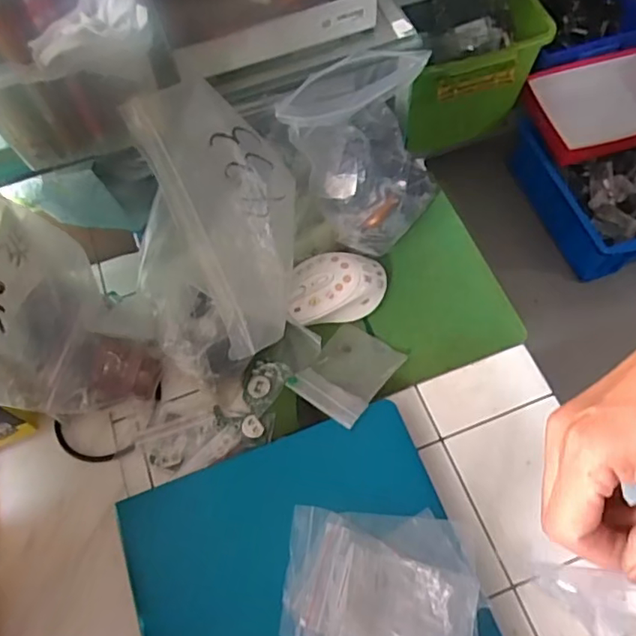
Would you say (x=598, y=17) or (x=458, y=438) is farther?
(x=598, y=17)

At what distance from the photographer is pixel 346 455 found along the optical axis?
18.27 inches

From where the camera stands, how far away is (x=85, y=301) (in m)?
0.459

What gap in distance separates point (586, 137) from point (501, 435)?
124.0 centimetres

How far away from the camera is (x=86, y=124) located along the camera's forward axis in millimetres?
420

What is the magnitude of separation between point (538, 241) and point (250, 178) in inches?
44.19

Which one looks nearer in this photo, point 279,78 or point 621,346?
point 279,78

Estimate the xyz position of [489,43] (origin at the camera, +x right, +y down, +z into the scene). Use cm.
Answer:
(37.5, -60.1, 125.1)

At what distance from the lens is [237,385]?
50.8 cm

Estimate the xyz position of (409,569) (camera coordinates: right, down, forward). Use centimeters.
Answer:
(6.2, 17.2, 39.1)

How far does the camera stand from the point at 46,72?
0.356m

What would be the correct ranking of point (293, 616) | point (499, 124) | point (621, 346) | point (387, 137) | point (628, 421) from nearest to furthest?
point (628, 421)
point (293, 616)
point (387, 137)
point (621, 346)
point (499, 124)

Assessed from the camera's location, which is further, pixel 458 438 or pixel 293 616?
pixel 458 438

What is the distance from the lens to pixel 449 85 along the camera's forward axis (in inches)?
47.05

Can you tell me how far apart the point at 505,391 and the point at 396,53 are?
0.296 meters

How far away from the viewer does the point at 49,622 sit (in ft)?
1.438

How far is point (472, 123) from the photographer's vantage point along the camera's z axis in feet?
4.427

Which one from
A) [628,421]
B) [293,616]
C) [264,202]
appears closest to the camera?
[628,421]

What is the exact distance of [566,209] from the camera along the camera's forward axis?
4.504ft

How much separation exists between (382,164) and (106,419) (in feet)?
1.087

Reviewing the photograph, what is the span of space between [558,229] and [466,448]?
106.4 cm

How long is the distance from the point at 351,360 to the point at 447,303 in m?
0.106

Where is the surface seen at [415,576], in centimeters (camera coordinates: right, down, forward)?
(6.7, 17.6, 38.9)
